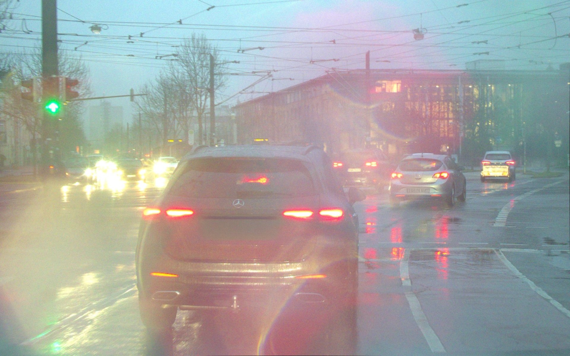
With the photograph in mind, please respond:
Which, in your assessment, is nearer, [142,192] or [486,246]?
[142,192]

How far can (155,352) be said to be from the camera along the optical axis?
300 inches

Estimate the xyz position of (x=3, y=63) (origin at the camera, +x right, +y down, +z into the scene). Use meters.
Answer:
(-13.51, -5.31, 49.11)

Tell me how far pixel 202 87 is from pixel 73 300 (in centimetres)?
185

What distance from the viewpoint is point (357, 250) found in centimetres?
763

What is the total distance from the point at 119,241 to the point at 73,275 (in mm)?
418

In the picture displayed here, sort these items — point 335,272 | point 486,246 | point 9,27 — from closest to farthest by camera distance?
point 335,272 < point 486,246 < point 9,27

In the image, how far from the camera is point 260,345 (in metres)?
7.59

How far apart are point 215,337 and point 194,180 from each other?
1192 mm

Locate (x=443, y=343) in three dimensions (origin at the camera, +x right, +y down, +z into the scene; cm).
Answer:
(132, 138, 833)

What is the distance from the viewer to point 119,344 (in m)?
7.65

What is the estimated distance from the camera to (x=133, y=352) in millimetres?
7655

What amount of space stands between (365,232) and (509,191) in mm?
42155

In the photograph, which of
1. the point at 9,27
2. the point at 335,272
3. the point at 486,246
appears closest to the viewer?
the point at 335,272

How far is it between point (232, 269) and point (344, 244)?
0.87m

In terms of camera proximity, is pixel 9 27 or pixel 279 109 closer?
pixel 279 109

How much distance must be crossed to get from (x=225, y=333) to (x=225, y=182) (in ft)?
3.69

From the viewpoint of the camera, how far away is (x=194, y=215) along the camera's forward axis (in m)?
7.71

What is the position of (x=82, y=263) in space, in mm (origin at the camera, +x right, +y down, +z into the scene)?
(-1530, 675, 7773)

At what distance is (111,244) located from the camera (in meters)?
7.67

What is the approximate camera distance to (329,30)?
24.8ft

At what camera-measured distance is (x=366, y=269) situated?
7600mm

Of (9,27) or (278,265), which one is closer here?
(278,265)
